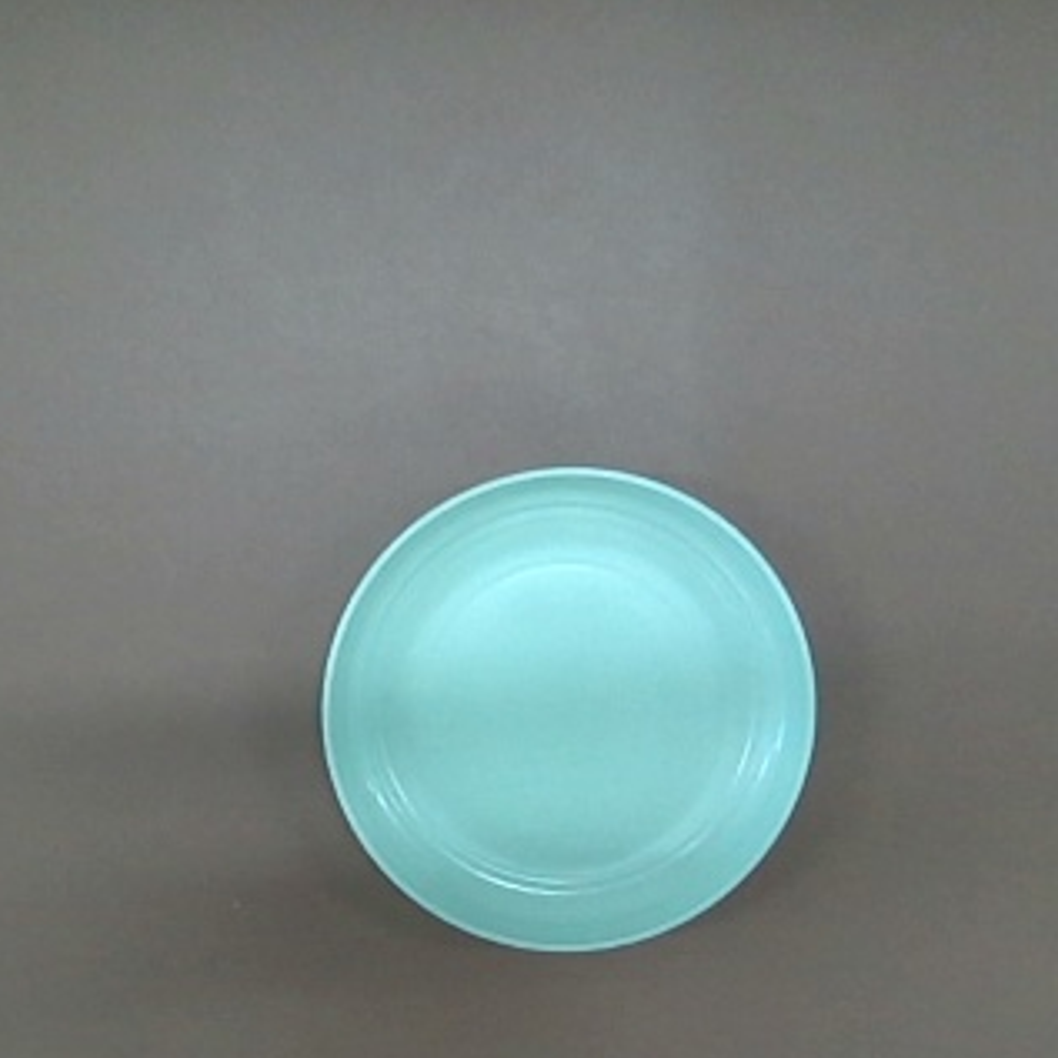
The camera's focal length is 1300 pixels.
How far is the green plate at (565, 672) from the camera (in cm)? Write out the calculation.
Physical size ~ 19.8 cm
Edge pixels: (322, 709), (812, 709)
Size in pixels = 812 - 322 = 490 px
Depth = focal length * physical size / size in pixels = 1300 * 19.8 / 490 = 52.5 cm
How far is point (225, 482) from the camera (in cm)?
53.2
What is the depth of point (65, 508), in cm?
53.4
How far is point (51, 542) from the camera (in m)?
0.536
